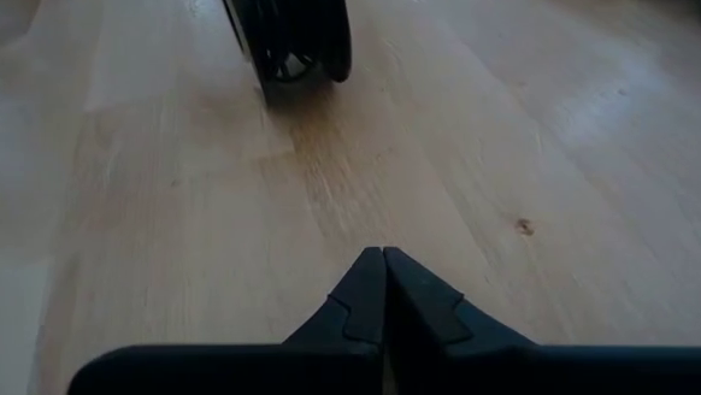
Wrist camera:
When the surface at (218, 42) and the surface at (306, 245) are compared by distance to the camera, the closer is the surface at (306, 245).
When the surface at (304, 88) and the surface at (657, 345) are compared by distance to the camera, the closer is the surface at (657, 345).
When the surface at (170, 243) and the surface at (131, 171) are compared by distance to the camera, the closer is the surface at (170, 243).
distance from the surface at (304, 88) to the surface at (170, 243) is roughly 8.4cm
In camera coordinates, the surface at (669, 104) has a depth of 14.3cm.
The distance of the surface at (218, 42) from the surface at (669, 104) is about 19.7cm.
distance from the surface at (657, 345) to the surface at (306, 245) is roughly 9.5cm
